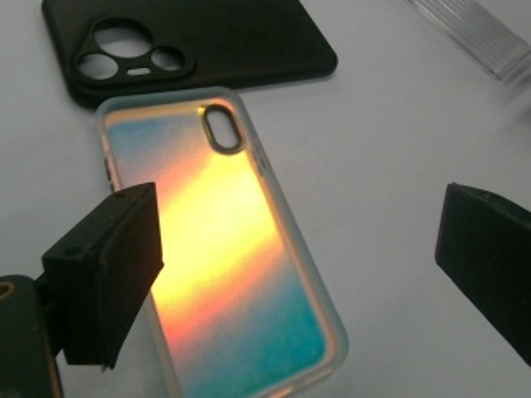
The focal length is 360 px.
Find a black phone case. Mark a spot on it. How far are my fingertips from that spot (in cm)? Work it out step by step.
Where the fingertips would meet: at (294, 219), depth ≈ 11.2 cm
Black phone case: at (246, 43), depth ≈ 21.7 cm
Forward = object depth - fingertip depth = 21.7 - 11.2 = 10.5 cm
Right of the fingertips ≈ -1.9 cm
Down from the fingertips ≈ -10.0 cm
Straight-line distance = √(forward² + right² + down²) = √(10.5² + (-1.9)² + (-10.0)²) = 14.6 cm
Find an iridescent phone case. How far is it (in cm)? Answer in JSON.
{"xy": [248, 330], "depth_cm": 14.9}
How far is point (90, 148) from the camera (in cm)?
16.6
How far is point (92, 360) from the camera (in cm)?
7.0
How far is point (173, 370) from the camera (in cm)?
13.4
